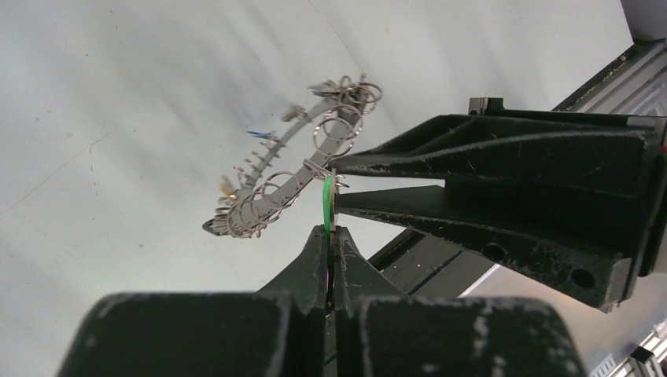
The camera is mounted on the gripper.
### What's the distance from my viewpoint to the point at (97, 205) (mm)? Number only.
363

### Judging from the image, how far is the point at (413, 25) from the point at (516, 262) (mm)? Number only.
377

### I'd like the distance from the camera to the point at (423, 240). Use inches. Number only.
19.2

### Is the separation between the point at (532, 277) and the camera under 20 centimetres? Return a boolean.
true

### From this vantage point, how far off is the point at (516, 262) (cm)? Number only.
14.6

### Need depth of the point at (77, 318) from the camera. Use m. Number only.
0.375

